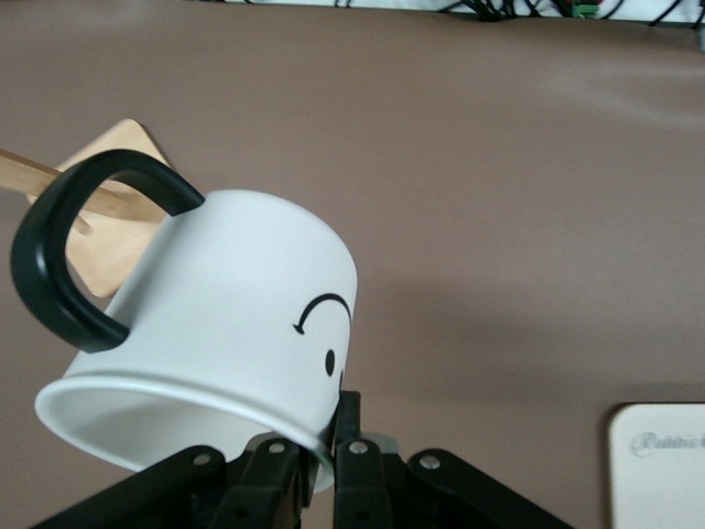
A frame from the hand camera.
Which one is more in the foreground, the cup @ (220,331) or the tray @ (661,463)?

the cup

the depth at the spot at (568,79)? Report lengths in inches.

20.2 in

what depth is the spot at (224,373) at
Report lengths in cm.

11.2 cm

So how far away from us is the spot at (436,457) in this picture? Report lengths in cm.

11.1 cm

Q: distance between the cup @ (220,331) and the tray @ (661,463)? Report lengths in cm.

57.0 cm

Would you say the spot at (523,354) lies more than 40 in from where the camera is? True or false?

false

